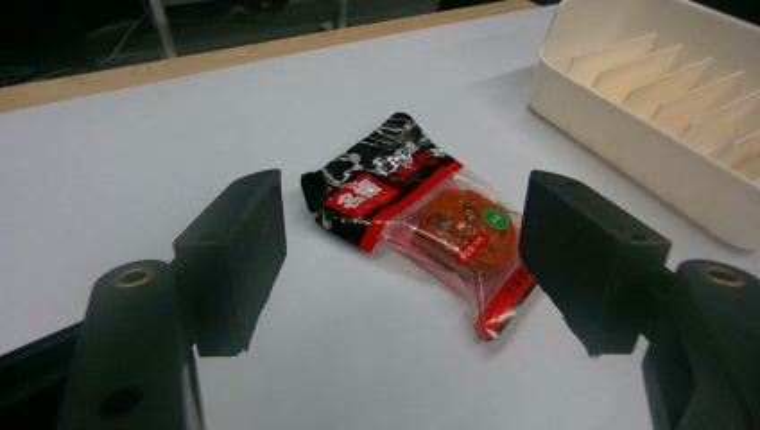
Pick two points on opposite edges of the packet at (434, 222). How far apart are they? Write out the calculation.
Physical size ≈ 15.2 cm
Opposite edges: (343, 154), (528, 293)
Size in pixels = √((528 - 343)² + (293 - 154)²) = 231 px
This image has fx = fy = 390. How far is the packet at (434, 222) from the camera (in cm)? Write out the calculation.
Distance from the camera = focal length · physical size / size in pixels = 390 · 15.2 / 231 = 25.7 cm
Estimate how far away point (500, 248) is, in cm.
23.3
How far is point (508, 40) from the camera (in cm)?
48.5
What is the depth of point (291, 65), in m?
0.387
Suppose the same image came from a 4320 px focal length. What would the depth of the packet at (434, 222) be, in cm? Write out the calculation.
Distance from the camera = focal length · physical size / size in pixels = 4320 · 15.2 / 231 = 284.3 cm
